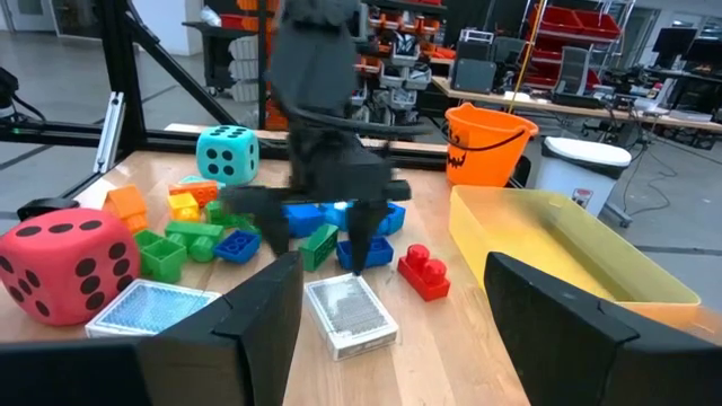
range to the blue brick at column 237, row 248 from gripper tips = 343 mm.
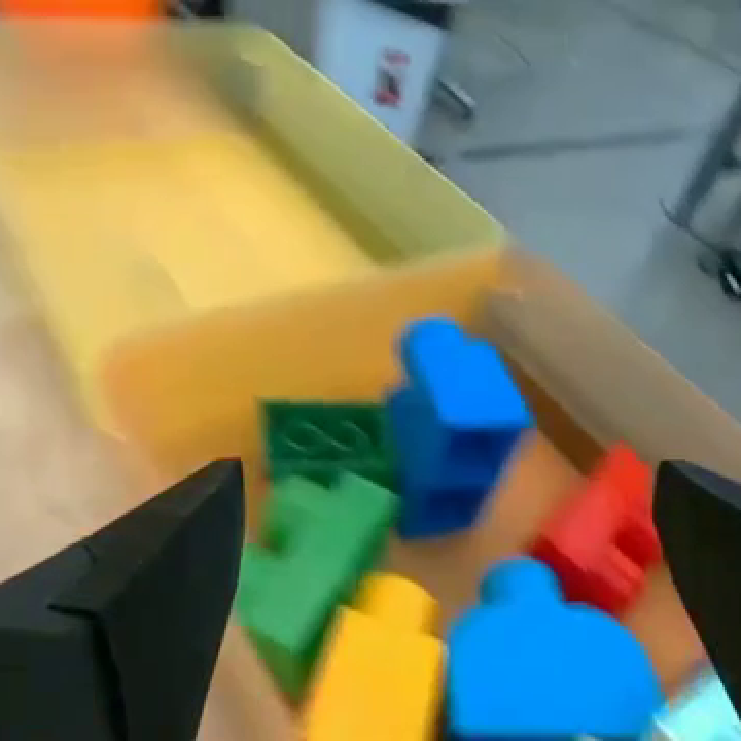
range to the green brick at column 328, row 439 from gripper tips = 152 mm.
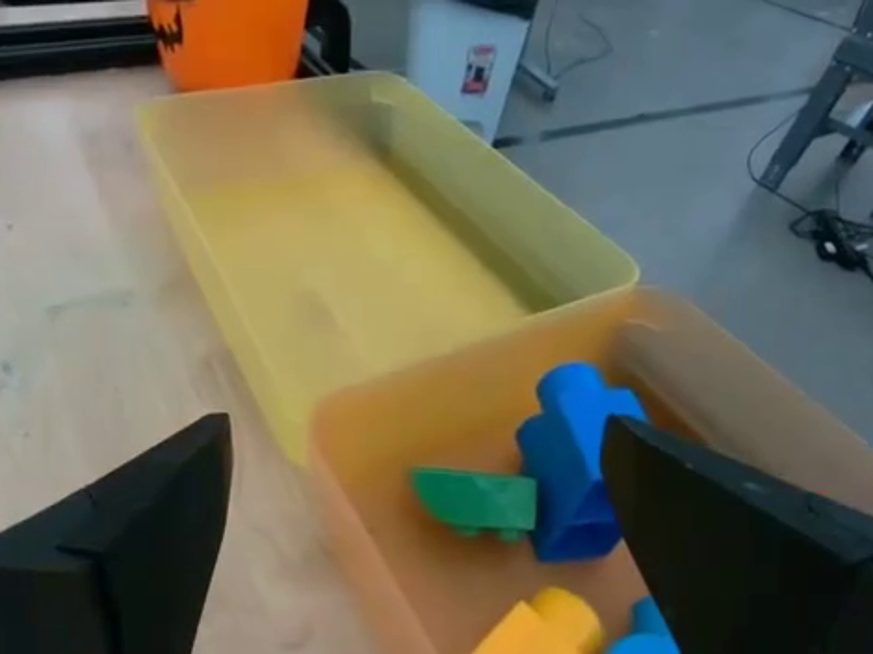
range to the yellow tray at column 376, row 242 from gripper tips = 293 mm.
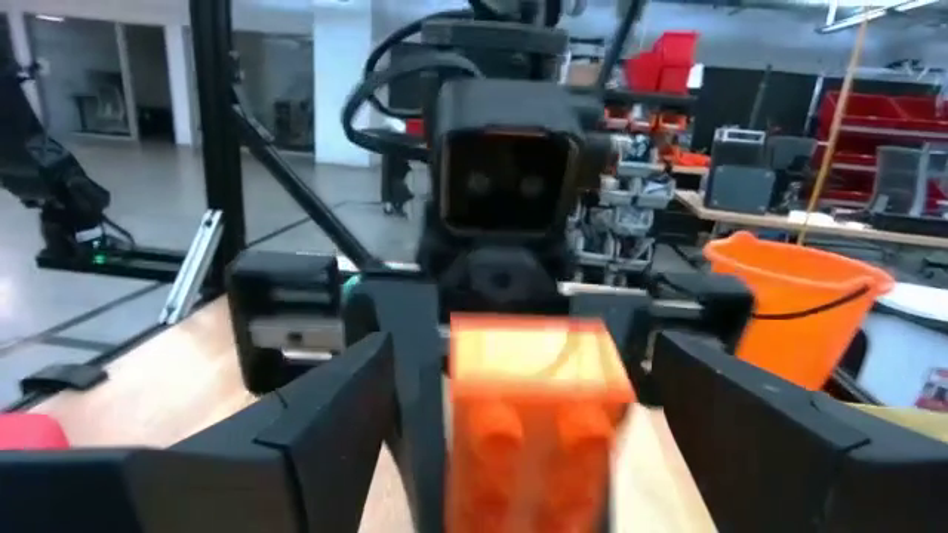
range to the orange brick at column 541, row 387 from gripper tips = 18 mm.
